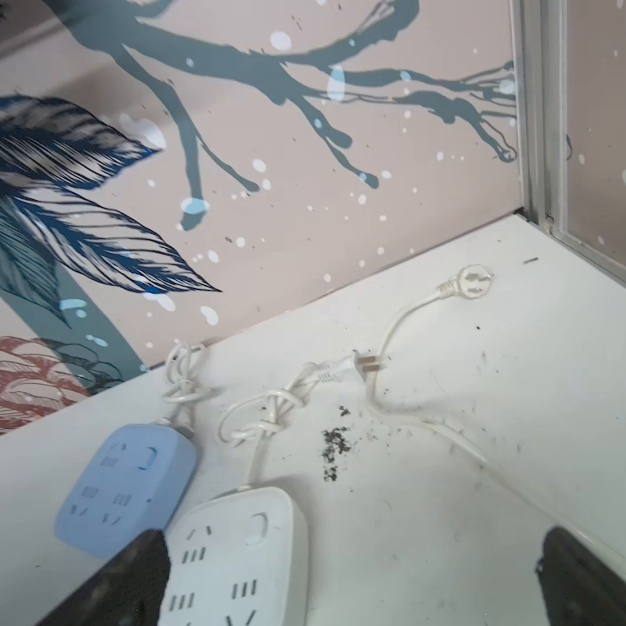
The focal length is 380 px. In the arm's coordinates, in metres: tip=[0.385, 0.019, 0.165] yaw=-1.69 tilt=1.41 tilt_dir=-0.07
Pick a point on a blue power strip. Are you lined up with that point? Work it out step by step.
Blue power strip: at (122, 500)
Where the gripper would land if lowered straight down: below the picture
Offset right in the picture ≈ -0.230 m
Offset up in the picture ≈ 0.122 m
Picture right, in the arm's axes = (cos(yaw), sin(yaw)) = (cos(-1.69), sin(-1.69)) = (-0.119, -0.993)
Picture up, in the arm's axes = (-sin(yaw), cos(yaw)) = (0.993, -0.119)
Move = offset right * picture right + offset up * picture up = -0.230 * (-0.119, -0.993) + 0.122 * (0.993, -0.119) = (0.149, 0.214) m
Goal = tip + move = (0.385, 0.019) + (0.149, 0.214) = (0.534, 0.233) m
Length of the move = sqrt(0.149^2 + 0.214^2) = 0.261 m
Lined up (within 0.02 m)? 0.261 >= 0.02, so no
